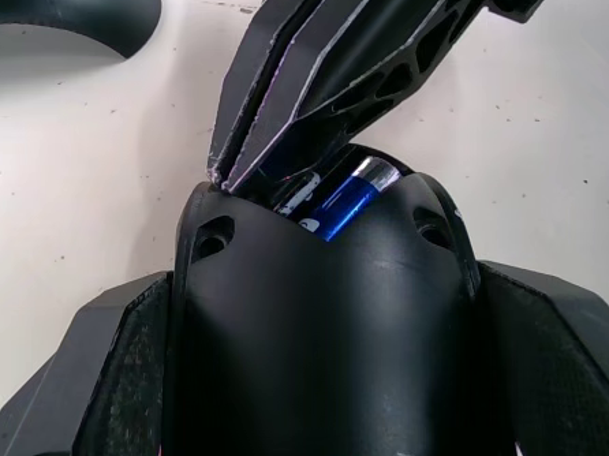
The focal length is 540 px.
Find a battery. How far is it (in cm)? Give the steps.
Position in the image: (374, 175)
Edge pixels: (314, 233), (387, 163)
Apparent span = √((387 − 314)² + (233 − 163)²) = 101 px
Real span ≈ 1.8 cm
Distance = focal length × real span / apparent span = 540 × 1.8 / 101 = 9.6 cm
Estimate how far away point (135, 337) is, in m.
0.07
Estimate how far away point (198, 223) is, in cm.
9.7
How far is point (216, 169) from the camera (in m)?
0.10
